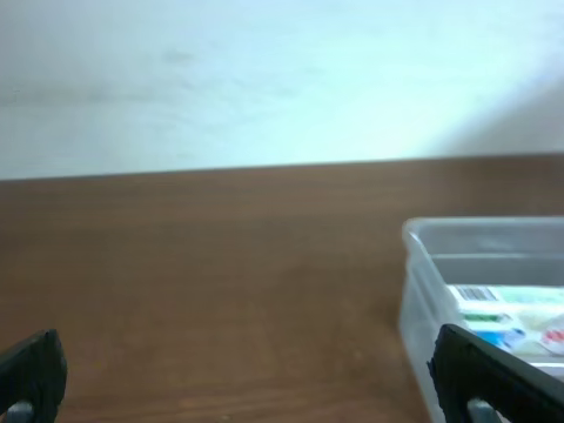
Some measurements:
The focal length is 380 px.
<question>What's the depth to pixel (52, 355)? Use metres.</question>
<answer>0.086 m</answer>
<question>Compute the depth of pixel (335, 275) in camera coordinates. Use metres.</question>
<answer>0.394 m</answer>
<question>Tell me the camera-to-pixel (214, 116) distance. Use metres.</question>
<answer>0.558 m</answer>
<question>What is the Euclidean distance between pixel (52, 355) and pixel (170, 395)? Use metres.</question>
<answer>0.216 m</answer>
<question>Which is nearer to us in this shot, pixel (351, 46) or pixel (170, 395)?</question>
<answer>pixel (170, 395)</answer>
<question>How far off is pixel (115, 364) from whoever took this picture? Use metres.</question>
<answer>0.294 m</answer>
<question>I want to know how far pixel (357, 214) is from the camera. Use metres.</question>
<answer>0.495 m</answer>
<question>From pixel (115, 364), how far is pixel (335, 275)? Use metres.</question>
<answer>0.219 m</answer>
